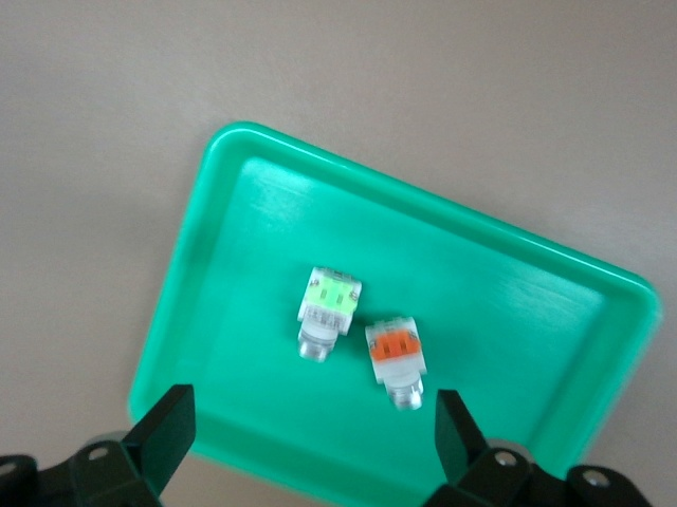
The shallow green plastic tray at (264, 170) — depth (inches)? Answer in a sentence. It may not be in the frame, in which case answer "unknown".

The shallow green plastic tray at (264, 170) sits 11.7 in from the camera.

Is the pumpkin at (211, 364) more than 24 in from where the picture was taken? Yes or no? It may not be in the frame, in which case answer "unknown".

unknown

